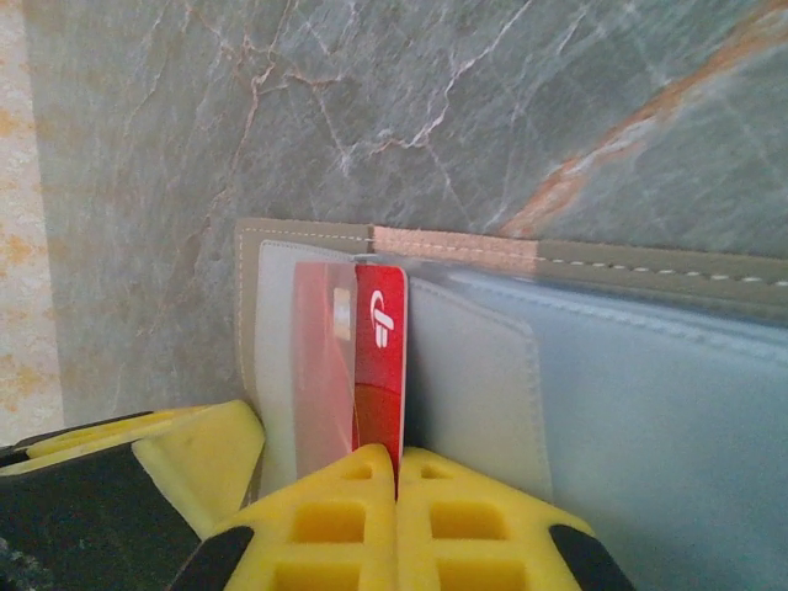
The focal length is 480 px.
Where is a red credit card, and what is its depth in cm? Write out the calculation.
Pixel: (382, 317)
Edge pixels: (378, 442), (382, 266)
Apparent size = sqrt((382 - 378)^2 + (442 - 266)^2) = 176 px
Physical size: about 3.5 cm
Depth = focal length * physical size / apparent size = 480 * 3.5 / 176 = 9.5 cm
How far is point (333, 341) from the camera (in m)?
0.113
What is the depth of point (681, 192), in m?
0.065
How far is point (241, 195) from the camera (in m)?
0.159
